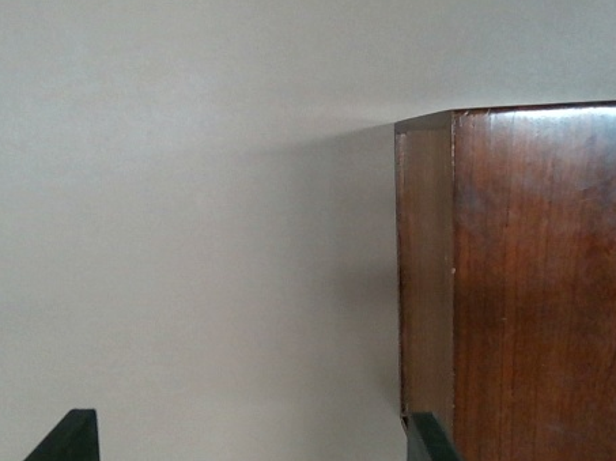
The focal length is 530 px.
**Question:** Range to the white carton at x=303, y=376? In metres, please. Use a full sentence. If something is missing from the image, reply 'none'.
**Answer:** none

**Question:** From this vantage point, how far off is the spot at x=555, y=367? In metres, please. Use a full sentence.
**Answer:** Relative to the camera, the spot at x=555, y=367 sits at a depth of 0.400 m.

